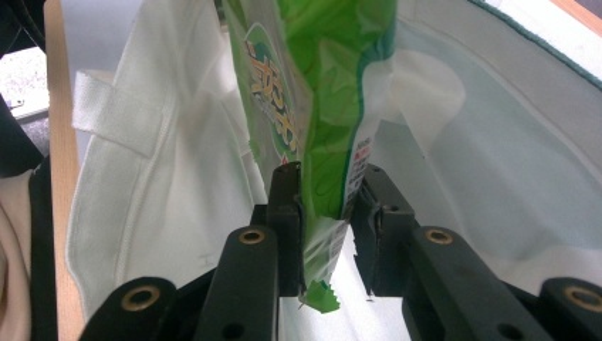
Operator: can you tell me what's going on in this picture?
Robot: a black gripper is holding a green and white snack packet over an open white fabric bag.
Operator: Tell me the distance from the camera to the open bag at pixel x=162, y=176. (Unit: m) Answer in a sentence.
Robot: From where the picture was taken, the open bag at pixel x=162, y=176 is about 0.169 m away.
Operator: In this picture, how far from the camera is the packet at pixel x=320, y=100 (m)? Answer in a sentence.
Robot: The picture puts the packet at pixel x=320, y=100 at a depth of 0.063 m.
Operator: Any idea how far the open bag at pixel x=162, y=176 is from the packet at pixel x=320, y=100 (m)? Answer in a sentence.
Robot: The direct distance between the open bag at pixel x=162, y=176 and the packet at pixel x=320, y=100 works out to 0.134 m.
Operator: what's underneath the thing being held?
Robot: there's an open whitish fabric bag below it.
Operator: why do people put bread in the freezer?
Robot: freezing it keeps it from going stale or moldy so quickly.
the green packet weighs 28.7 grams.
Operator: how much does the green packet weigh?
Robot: it weighs 28.7 grams.
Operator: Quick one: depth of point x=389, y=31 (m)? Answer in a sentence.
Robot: The distance from the camera to point x=389, y=31 comes out to 0.056 m.
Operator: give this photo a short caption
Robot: gripper lowering a packet into a bag
